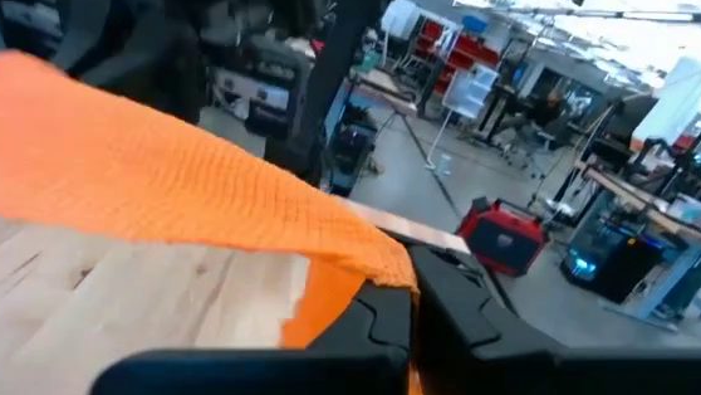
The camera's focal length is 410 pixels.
From the look of it, the point at (483,82) is 3.88 m from the camera.
A string stretched from the point at (39,394) to the point at (633,223) would measure 3.55 m.
The vector from the point at (382,93) to the point at (511,32) has a length of 3.50 m.
The point at (511,32) is at a depth of 4.77 m.
